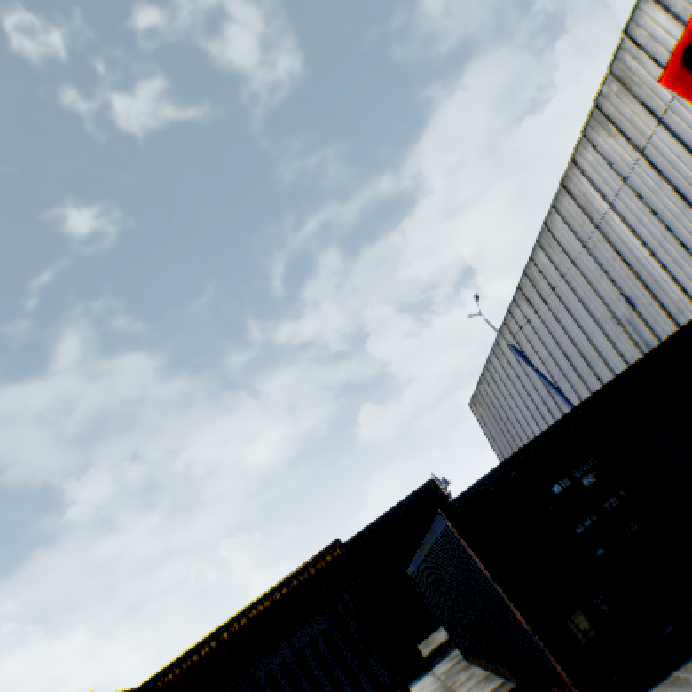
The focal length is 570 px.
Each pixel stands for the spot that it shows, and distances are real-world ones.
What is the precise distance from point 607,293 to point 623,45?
10250 millimetres

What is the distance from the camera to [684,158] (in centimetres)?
1856

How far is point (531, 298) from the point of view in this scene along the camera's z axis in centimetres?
3227

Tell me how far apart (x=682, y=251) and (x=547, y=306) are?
1054 centimetres

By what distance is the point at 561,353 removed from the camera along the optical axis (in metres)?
31.6

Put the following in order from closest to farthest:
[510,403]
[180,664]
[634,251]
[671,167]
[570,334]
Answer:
[671,167], [634,251], [180,664], [570,334], [510,403]

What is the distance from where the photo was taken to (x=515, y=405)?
41000 millimetres

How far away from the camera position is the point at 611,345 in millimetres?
26537

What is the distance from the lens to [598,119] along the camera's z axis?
2140cm

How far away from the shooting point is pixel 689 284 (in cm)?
2067

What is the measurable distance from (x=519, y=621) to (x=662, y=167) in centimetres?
1693

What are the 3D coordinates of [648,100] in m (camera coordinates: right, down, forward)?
(9.86, -8.13, 18.87)

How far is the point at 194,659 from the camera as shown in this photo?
80.1ft

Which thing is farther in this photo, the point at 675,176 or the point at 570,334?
the point at 570,334

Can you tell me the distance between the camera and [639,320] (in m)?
23.9

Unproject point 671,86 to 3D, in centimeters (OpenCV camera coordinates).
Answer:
(95, -77, 169)

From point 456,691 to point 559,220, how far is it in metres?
19.7

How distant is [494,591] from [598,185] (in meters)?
19.0

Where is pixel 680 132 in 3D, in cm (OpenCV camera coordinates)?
(1046, -681, 1826)

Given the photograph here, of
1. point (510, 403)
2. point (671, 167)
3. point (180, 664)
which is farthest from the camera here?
point (510, 403)

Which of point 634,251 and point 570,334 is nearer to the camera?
point 634,251

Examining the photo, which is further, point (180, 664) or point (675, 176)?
point (180, 664)

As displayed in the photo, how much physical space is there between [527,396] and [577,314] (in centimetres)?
1096
